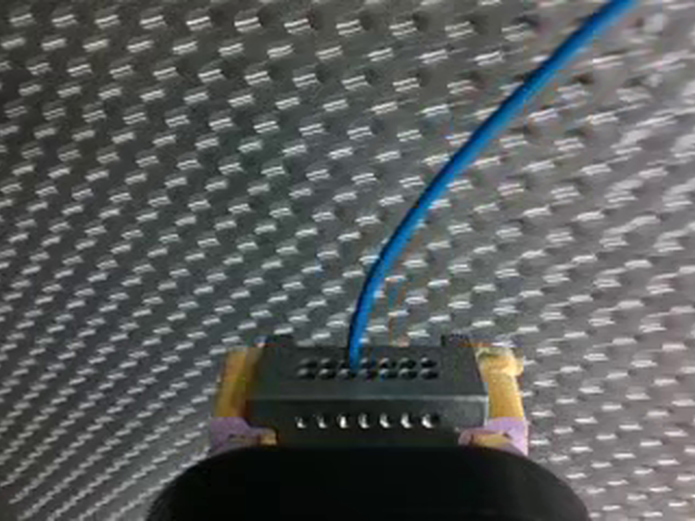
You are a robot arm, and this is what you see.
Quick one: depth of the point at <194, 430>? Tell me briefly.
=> The depth is 39.6 cm.
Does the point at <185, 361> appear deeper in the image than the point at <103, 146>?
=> yes
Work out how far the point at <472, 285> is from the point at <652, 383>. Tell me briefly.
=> My estimate is 9.3 cm.
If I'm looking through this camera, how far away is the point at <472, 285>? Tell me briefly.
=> About 29.0 cm from the camera.
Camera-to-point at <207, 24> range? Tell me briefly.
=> It's 25.8 cm away.
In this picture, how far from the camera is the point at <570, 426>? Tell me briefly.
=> It's about 31.8 cm away.
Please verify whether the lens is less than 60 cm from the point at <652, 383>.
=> yes
